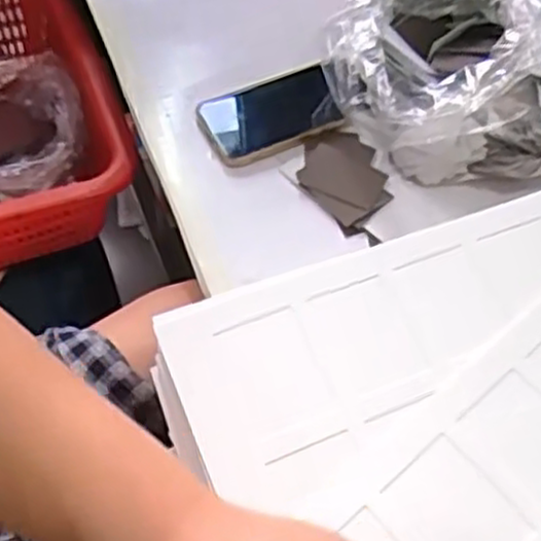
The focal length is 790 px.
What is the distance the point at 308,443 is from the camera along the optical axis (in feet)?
1.426

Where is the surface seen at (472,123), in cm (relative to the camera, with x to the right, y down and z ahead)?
(15.8, -11.4, 60.7)

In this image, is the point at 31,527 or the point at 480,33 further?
the point at 480,33

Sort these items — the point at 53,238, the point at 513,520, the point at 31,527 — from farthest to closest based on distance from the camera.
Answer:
the point at 53,238 → the point at 513,520 → the point at 31,527

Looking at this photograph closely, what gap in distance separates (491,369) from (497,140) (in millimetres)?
232

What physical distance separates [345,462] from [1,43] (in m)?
0.728

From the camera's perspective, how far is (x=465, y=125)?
606 mm

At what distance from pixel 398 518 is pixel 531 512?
0.072m

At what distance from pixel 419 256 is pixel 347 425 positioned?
0.395 ft

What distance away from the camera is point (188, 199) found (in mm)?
662

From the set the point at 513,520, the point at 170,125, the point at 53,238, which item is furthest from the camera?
the point at 53,238

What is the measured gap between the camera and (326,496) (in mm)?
419

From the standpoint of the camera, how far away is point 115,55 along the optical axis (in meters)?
0.852

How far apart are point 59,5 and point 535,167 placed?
61.0 centimetres

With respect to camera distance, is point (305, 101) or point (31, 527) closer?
point (31, 527)

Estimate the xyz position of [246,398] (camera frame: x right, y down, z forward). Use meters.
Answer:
(-0.013, 0.072, 0.444)

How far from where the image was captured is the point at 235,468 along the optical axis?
42.9 cm

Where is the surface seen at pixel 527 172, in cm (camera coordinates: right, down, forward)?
(20.6, -7.9, 62.0)

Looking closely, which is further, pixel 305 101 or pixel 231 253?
pixel 305 101

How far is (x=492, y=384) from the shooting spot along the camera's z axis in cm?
44.6

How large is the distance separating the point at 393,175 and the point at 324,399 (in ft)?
0.907

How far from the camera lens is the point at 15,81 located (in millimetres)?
874

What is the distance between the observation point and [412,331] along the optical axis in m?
0.464
